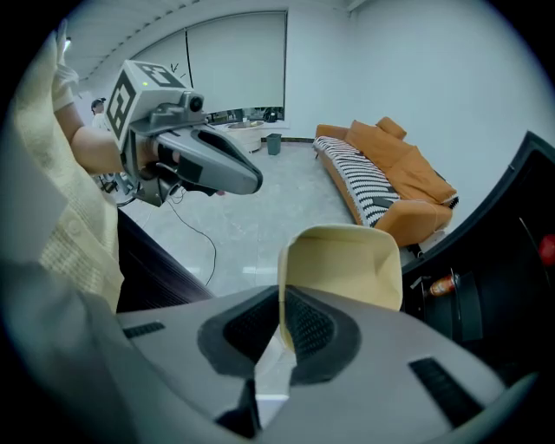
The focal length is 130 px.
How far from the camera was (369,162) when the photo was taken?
3.699ft

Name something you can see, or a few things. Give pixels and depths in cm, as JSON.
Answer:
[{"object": "container", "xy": [347, 265], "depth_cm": 14.5}]

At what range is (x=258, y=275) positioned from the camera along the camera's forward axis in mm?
821

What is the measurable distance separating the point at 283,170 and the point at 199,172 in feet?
5.474

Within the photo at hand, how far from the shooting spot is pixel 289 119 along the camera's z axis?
204.8 centimetres

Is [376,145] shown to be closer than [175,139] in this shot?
No

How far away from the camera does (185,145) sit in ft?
0.276

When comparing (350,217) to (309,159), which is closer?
(350,217)

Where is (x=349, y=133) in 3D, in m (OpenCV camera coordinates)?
(0.898, -1.176, 1.424)

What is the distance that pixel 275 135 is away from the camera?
5.988ft

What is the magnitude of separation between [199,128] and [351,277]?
0.827 feet

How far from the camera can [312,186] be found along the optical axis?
1.433m

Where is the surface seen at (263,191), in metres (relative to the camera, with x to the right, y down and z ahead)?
(-0.194, -0.332, 1.358)

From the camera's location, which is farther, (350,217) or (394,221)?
(350,217)

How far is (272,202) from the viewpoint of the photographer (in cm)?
125.2

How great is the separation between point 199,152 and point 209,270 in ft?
3.078

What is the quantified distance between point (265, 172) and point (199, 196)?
858mm

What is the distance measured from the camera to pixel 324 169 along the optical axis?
169.2cm
